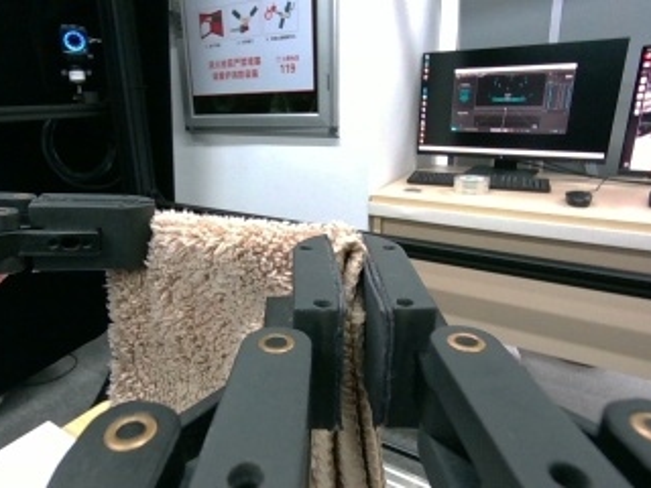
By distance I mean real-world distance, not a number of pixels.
Query: Please estimate how far the spot at (501,84) lies from the spot at (593,362).
Result: approximately 0.9 m
Query: Find the real distance, not the image one, between the spot at (503,165) and the spot at (348,143).
Result: approximately 0.7 m
Query: Of the two, the spot at (501,84) and the spot at (593,362), which is closest to the camera?
Result: the spot at (593,362)
Query: what depth is the spot at (348,143) at
Result: approximately 1.4 m
Query: Can you tell how far the spot at (580,295) is from the camera?
Result: approximately 1.2 m
Query: If you measured straight from the spot at (239,159) to the spot at (330,161) with a ruler, what would you get?
Result: approximately 0.4 m
